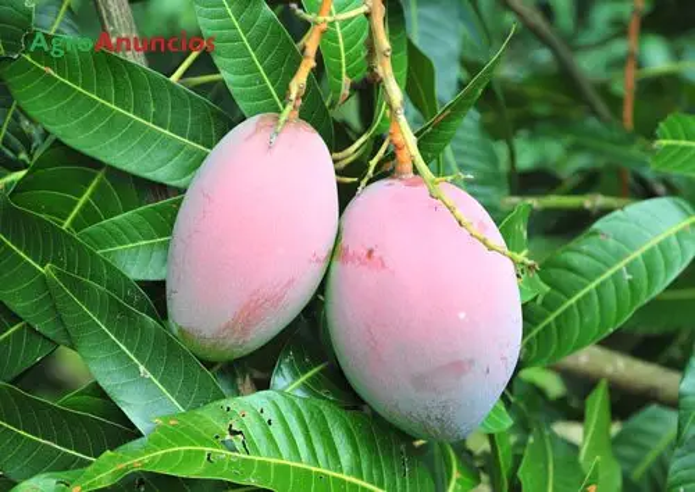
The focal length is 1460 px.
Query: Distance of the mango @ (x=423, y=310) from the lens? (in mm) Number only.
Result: 659
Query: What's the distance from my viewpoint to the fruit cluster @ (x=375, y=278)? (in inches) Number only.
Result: 26.2
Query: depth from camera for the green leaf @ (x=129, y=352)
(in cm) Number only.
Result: 69.4
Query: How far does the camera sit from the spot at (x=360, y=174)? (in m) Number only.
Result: 0.759
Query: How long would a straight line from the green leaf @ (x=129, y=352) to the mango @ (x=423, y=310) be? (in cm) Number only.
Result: 14.4
